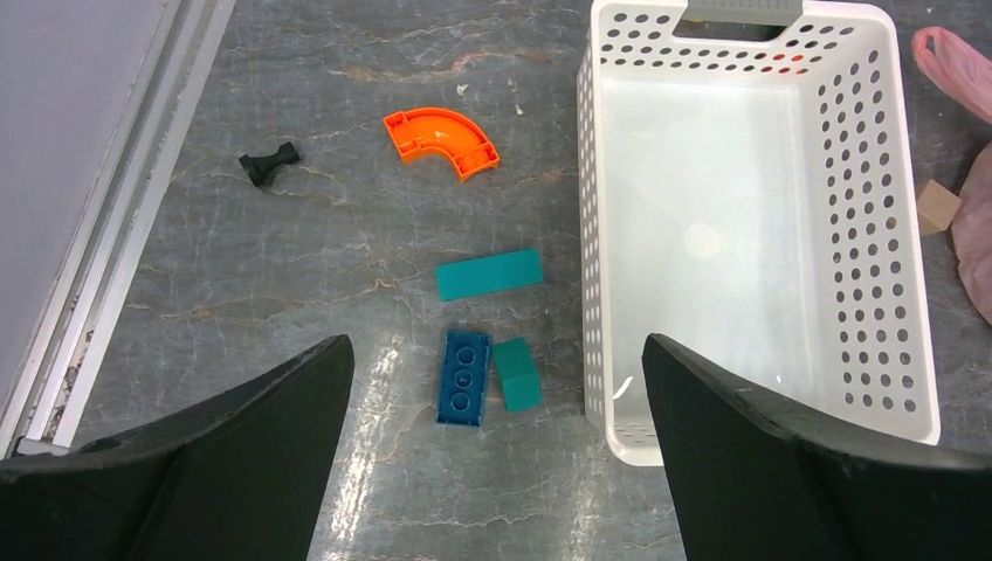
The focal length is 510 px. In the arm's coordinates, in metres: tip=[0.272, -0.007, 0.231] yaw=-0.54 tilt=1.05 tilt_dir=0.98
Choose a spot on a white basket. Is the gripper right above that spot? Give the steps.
White basket: at (752, 242)
Where the gripper would land: (475, 359)
Offset right in the image ≈ 0.216 m
Offset up in the image ≈ 0.090 m
Image right, in the arm's axes = (cos(yaw), sin(yaw)) = (cos(-0.54), sin(-0.54)) = (0.858, -0.514)
Image up, in the arm's axes = (-sin(yaw), cos(yaw)) = (0.514, 0.858)
Move = offset right * image right + offset up * image up = 0.216 * (0.858, -0.514) + 0.090 * (0.514, 0.858) = (0.232, -0.034) m
Target = tip + move = (0.272, -0.007) + (0.232, -0.034) = (0.504, -0.041) m
Length of the move = sqrt(0.232^2 + (-0.034)^2) = 0.234 m
Lined up (within 0.02 m)? 0.234 >= 0.02, so no
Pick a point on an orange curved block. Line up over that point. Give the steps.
Orange curved block: at (428, 129)
Where the gripper would land: (475, 359)
Offset right in the image ≈ -0.035 m
Offset up in the image ≈ 0.168 m
Image right, in the arm's axes = (cos(yaw), sin(yaw)) = (cos(-0.54), sin(-0.54)) = (0.858, -0.514)
Image up, in the arm's axes = (-sin(yaw), cos(yaw)) = (0.514, 0.858)
Move = offset right * image right + offset up * image up = -0.035 * (0.858, -0.514) + 0.168 * (0.514, 0.858) = (0.056, 0.162) m
Target = tip + move = (0.272, -0.007) + (0.056, 0.162) = (0.328, 0.155) m
Length of the move = sqrt(0.056^2 + 0.162^2) = 0.171 m
Lined up before moving (within 0.02 m)? 0.171 >= 0.02, so no
